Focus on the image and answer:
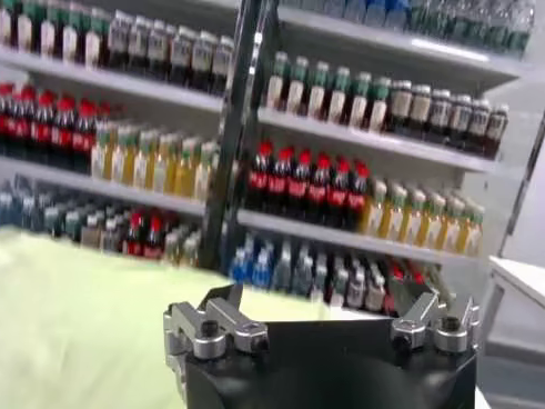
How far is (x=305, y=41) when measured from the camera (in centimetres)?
124.6

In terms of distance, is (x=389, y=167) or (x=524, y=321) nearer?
(x=389, y=167)

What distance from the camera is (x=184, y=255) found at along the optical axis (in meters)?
1.098

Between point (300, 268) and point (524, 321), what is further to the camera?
point (524, 321)

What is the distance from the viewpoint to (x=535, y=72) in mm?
1070

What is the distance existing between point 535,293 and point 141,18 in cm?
138.3

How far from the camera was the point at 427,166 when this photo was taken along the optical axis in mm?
1288

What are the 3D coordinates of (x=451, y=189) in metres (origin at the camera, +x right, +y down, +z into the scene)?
(0.659, -0.055, 1.298)

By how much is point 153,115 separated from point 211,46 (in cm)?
32.5

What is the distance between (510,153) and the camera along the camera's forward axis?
4.063 feet

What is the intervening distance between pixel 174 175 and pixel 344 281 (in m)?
0.601

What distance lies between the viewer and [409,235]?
113.6cm

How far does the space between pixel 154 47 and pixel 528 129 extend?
4.092 feet

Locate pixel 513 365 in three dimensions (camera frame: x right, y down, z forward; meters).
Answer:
(1.243, 0.830, 1.764)

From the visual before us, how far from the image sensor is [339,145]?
4.275 ft

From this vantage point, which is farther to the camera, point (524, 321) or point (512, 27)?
point (524, 321)

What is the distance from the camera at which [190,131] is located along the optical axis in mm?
1331

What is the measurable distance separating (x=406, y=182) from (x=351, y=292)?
47.9cm

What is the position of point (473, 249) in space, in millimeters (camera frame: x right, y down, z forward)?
(664, 149, 1152)

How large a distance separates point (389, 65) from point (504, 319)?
1.492 m

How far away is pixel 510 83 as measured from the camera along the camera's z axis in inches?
48.78
